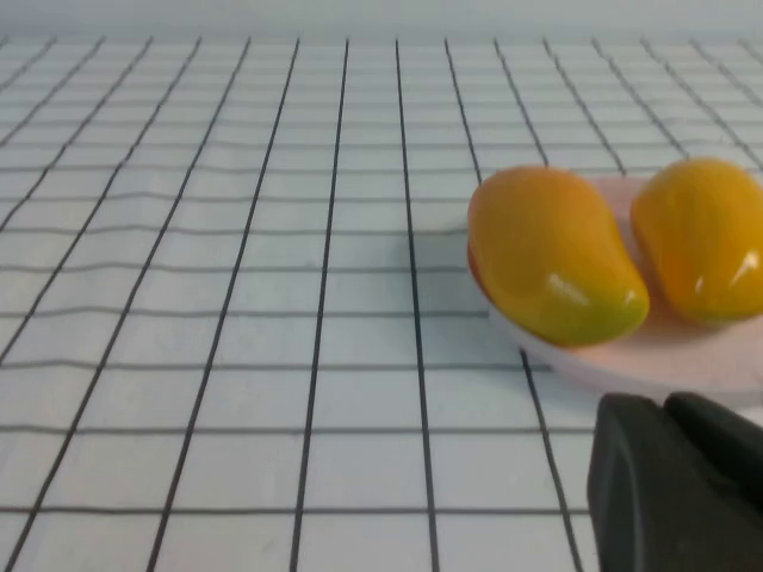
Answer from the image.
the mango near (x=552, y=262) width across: 6.4 centimetres
